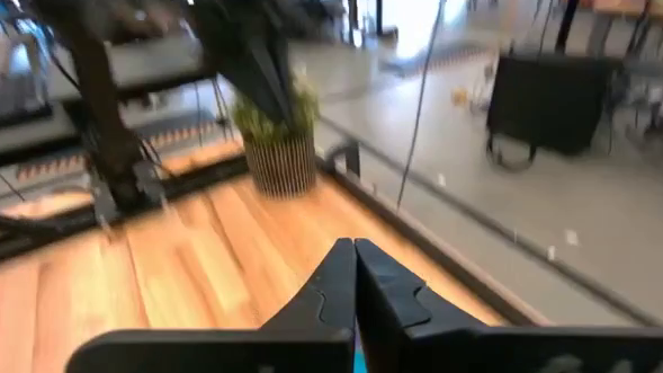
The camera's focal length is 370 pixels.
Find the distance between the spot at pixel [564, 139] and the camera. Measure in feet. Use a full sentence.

Relative to the camera, the spot at pixel [564, 139] sits at a depth of 7.6 ft.

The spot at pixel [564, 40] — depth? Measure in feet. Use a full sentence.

Measured from the camera, the spot at pixel [564, 40] is 9.0 ft away.

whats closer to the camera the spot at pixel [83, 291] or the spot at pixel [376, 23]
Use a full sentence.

Out of the spot at pixel [83, 291] and the spot at pixel [376, 23], closest to the camera is the spot at pixel [83, 291].

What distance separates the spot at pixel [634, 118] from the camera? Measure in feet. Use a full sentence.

The photo places the spot at pixel [634, 118] at a depth of 8.6 ft.

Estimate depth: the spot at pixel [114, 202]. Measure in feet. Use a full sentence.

From where the picture was taken, the spot at pixel [114, 202] is about 2.2 ft away.

